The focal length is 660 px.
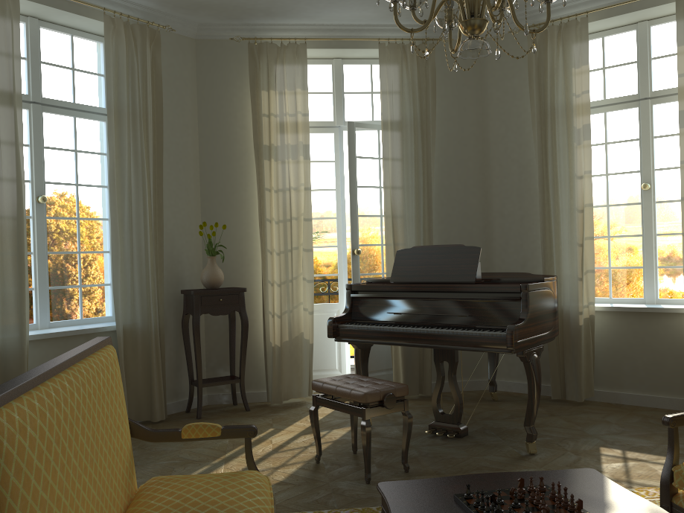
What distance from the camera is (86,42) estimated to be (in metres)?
5.73

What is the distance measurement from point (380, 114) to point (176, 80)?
2.07 m

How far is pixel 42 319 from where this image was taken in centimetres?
531

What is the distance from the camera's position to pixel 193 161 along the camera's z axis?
20.4 feet

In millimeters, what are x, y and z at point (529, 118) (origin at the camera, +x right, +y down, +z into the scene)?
(1785, -1318, 6333)

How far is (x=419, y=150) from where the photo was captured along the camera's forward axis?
636 cm

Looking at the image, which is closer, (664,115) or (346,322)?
(346,322)

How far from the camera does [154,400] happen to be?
555 centimetres

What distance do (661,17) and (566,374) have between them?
3.28 metres

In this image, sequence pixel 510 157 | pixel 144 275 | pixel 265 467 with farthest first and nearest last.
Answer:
pixel 510 157, pixel 144 275, pixel 265 467

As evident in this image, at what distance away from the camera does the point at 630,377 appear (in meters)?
5.82

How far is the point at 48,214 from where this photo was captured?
17.8 ft

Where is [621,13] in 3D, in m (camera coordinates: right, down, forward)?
(2.43, -2.11, 5.81)

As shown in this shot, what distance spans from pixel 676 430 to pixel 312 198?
181 inches

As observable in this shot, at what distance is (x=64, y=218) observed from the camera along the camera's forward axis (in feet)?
18.1

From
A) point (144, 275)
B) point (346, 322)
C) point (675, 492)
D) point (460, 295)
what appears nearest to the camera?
point (675, 492)

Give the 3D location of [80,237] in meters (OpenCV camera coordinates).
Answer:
(-2.25, -0.16, 5.63)

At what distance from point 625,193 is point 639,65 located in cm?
115

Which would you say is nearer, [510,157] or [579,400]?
[579,400]

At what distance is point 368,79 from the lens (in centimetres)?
681

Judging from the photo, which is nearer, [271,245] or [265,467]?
[265,467]

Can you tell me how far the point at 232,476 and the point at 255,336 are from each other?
395 centimetres

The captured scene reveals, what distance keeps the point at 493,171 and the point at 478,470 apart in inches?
130
